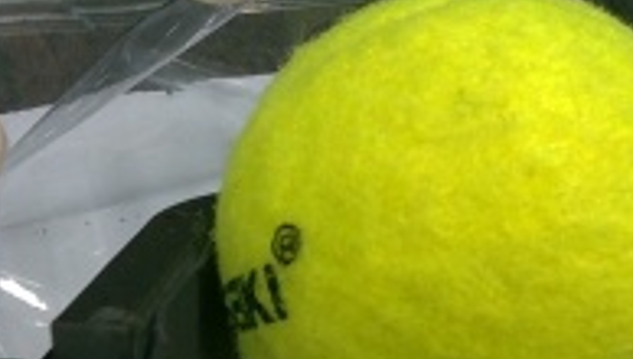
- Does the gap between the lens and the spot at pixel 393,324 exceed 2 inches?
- yes
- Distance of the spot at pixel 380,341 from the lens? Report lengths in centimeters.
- About 6.9 centimeters.
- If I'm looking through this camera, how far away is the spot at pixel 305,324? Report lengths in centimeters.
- Its depth is about 7.4 centimeters.
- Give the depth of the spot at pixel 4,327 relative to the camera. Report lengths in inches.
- The camera is 12.4 inches from the spot at pixel 4,327.
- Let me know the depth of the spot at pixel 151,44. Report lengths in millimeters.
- Around 226 millimeters.
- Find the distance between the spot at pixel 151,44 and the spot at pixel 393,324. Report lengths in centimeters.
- About 17.7 centimeters.
